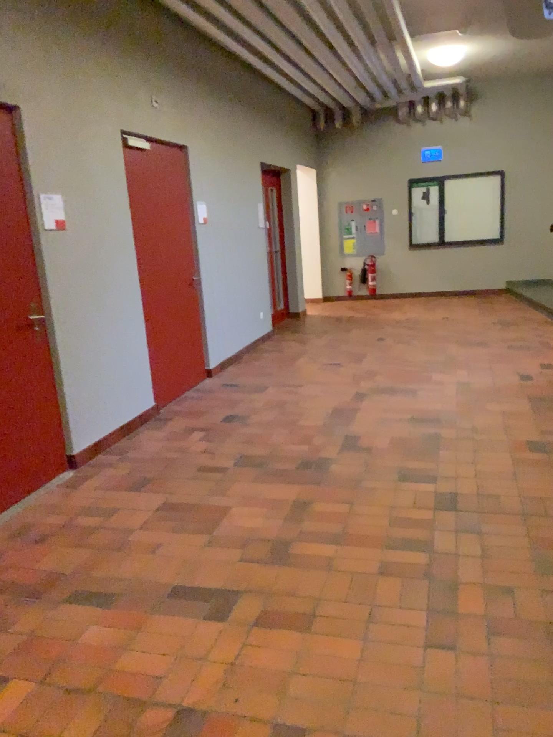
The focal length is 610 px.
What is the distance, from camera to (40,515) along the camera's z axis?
3.21 m

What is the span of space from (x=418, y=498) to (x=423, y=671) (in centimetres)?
125

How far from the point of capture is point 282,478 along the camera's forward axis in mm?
3498

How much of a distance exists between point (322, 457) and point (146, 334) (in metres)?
1.98

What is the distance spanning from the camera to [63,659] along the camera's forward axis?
2102mm

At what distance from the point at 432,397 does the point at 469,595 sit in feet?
8.49

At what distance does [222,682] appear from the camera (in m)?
1.94

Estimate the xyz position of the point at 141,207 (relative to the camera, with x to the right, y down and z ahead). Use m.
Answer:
(-1.07, -1.22, 4.87)

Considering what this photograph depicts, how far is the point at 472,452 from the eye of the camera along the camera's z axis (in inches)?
144

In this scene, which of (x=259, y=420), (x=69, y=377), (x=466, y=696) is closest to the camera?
(x=466, y=696)

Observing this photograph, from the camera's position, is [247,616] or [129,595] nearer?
[247,616]

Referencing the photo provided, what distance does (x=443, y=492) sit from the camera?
3.16 metres

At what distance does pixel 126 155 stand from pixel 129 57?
76 centimetres

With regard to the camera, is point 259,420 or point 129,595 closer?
point 129,595

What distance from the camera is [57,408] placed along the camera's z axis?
3.74 m

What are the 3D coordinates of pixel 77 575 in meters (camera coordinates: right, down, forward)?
(-0.84, 0.92, 2.61)

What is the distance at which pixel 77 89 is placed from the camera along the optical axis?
4012 mm

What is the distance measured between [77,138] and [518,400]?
360 cm

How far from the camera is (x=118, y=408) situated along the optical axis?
14.7ft

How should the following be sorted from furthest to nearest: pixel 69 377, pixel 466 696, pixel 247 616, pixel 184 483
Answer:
pixel 69 377 > pixel 184 483 > pixel 247 616 > pixel 466 696

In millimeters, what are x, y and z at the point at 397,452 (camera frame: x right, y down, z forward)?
(749, 562, 3748)

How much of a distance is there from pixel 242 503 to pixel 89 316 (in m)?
1.77
